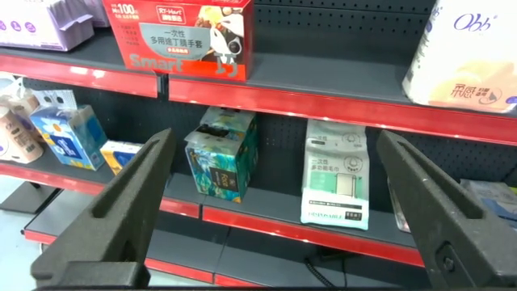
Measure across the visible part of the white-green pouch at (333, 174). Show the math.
Actual size ≈ 16.5 cm
Endpoints: (304, 172), (368, 177)
Size in the image = √((368 - 304)² + (177 - 172)²) = 64 px
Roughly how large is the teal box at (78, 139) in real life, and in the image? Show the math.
Actual size ≈ 19.0 cm
Endpoints: (57, 107), (98, 167)
Size in the image = √((98 - 57)² + (167 - 107)²) = 73 px
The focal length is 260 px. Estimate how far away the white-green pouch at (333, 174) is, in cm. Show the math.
Depth = focal length · actual size / size in the image = 260 · 16.5 / 64 = 67.0 cm
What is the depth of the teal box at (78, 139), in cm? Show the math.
Depth = focal length · actual size / size in the image = 260 · 19.0 / 73 = 67.7 cm
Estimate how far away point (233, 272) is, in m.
0.896
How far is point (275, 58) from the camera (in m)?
0.516
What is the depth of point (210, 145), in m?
0.613
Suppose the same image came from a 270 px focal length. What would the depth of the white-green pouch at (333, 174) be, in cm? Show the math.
Depth = focal length · actual size / size in the image = 270 · 16.5 / 64 = 69.6 cm
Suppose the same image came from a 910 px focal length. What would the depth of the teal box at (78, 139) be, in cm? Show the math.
Depth = focal length · actual size / size in the image = 910 · 19.0 / 73 = 236.8 cm
